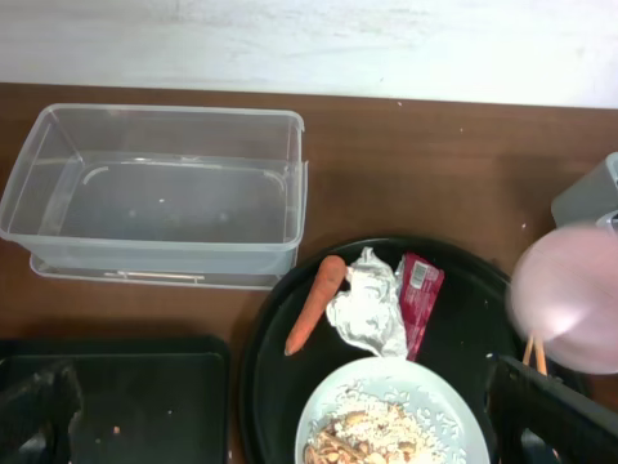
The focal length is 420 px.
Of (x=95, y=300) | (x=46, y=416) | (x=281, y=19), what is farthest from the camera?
(x=281, y=19)

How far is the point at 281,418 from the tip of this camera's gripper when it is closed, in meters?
0.373

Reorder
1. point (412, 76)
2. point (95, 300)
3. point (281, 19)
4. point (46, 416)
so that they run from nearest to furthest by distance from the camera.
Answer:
point (46, 416) → point (95, 300) → point (281, 19) → point (412, 76)

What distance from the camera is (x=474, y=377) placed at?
18.46 inches

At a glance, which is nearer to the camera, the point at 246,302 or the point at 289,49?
the point at 246,302

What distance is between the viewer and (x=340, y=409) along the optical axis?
1.430 ft

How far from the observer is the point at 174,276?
0.500 m

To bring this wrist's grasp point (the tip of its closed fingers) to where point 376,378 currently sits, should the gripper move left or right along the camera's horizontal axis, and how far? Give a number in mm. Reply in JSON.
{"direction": "right", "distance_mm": 78}

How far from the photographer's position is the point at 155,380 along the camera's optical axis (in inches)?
17.42

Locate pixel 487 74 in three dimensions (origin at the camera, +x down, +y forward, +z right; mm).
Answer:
(-240, 647, 270)

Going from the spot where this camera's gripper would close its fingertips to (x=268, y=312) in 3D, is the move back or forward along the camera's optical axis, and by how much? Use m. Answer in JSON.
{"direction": "forward", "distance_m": 0.376}

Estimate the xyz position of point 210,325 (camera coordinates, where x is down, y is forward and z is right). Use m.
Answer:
(0.108, 0.480, -0.115)

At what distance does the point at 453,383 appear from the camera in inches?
18.22

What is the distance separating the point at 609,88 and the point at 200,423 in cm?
75.8

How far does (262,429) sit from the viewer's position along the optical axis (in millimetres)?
421

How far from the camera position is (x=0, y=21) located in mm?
567

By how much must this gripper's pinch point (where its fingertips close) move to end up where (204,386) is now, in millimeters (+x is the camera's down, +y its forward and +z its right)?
(132, 349, -107)

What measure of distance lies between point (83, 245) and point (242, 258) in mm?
163

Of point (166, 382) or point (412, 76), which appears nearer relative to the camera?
point (166, 382)

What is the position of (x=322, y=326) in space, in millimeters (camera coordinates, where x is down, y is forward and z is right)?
(109, 483, 15)

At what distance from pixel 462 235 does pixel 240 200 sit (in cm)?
30.1

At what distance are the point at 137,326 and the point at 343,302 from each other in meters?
0.240

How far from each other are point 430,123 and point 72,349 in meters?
0.584

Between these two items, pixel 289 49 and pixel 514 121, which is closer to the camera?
pixel 289 49

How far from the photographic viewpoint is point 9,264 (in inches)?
19.62

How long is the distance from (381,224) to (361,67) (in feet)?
0.821

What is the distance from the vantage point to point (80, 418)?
0.419 metres
